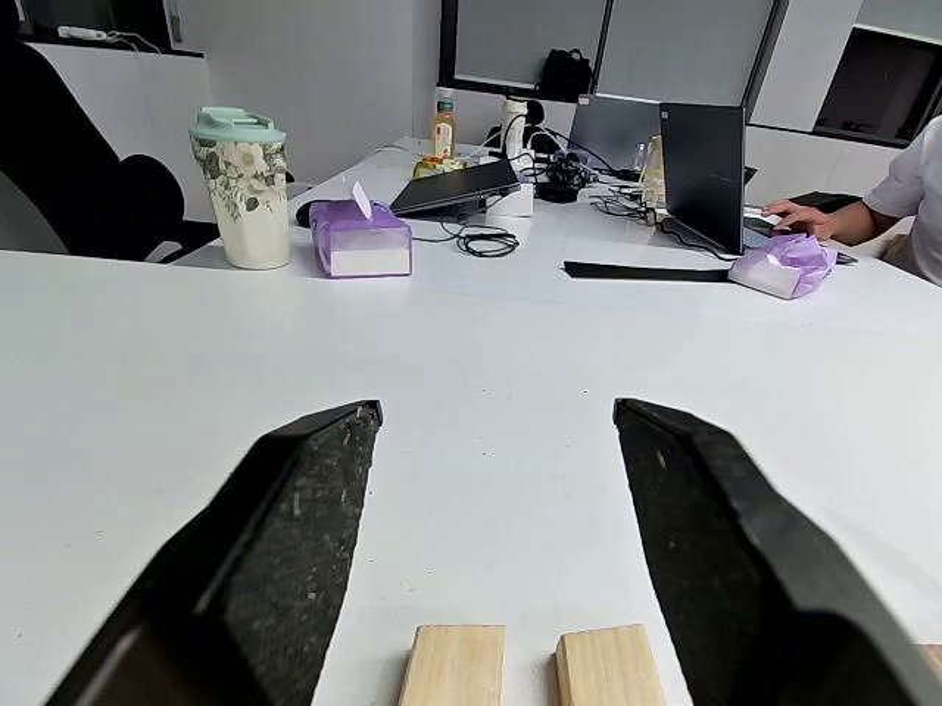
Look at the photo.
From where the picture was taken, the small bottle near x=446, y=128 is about 114.1 centimetres away.
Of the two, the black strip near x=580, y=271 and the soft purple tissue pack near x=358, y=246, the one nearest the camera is the soft purple tissue pack.
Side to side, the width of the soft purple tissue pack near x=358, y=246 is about 10.8 centimetres.
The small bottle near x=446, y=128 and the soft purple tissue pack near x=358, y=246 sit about 80.8 centimetres from each other.
